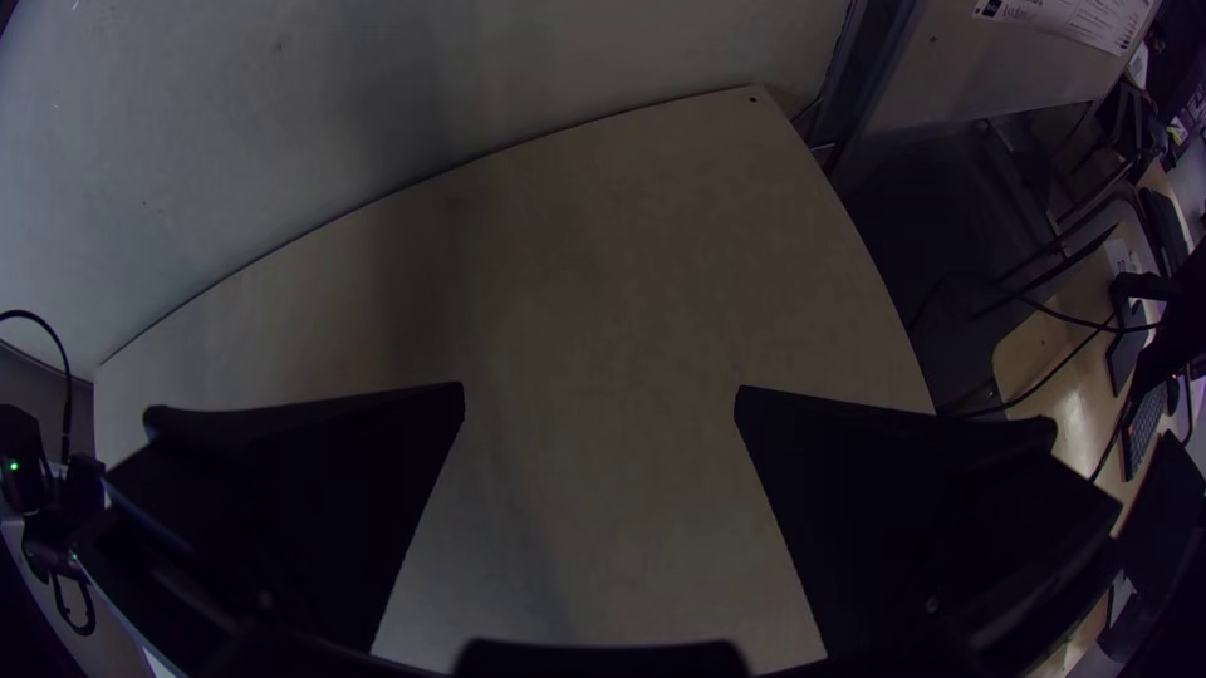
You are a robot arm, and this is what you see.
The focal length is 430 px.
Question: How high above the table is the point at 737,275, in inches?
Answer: 0.0 in

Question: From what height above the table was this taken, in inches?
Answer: 11.5 in

